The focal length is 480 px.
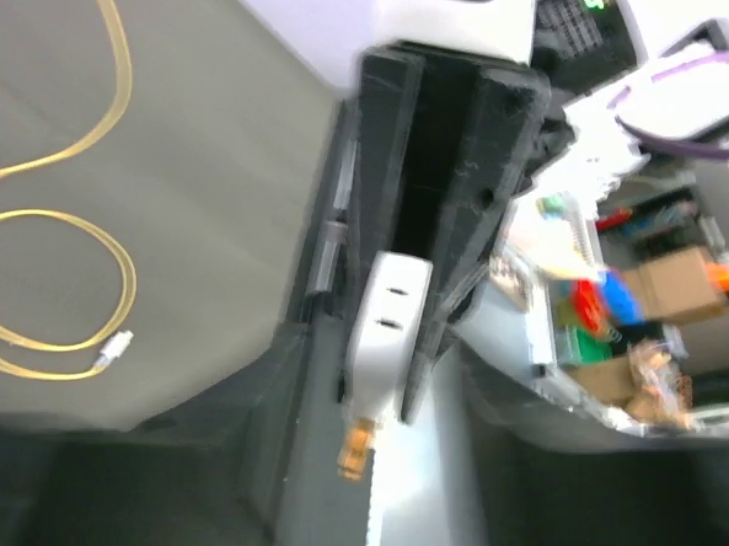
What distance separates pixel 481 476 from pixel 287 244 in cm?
45.3

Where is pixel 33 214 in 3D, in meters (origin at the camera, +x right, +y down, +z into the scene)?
(-0.242, -0.043, 0.349)

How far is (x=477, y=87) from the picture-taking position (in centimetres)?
16.5

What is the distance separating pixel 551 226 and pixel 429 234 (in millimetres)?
941

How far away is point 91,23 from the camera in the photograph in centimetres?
44.0

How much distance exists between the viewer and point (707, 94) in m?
0.375

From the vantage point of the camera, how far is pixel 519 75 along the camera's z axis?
0.165m

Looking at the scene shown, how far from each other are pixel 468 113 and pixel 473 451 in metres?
0.114

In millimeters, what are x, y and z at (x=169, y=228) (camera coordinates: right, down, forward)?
(-175, -40, 429)

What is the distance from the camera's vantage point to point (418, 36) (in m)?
0.177

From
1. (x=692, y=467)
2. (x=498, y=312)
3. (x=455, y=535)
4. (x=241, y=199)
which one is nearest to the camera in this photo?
(x=692, y=467)

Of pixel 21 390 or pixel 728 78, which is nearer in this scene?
pixel 21 390

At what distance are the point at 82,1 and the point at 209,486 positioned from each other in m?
0.524

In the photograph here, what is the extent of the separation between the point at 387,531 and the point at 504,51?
479mm

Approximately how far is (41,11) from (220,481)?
19.30 inches

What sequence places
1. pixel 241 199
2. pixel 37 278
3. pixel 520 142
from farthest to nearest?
pixel 241 199
pixel 37 278
pixel 520 142

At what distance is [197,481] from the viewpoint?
0.221 ft

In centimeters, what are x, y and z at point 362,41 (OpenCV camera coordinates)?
(-0.4, -34.3, 70.5)

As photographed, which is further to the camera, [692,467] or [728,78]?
[728,78]

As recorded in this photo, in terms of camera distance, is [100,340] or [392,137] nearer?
[392,137]

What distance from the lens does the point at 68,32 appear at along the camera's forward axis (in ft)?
1.376

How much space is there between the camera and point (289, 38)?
673 mm

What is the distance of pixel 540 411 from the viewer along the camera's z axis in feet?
0.264
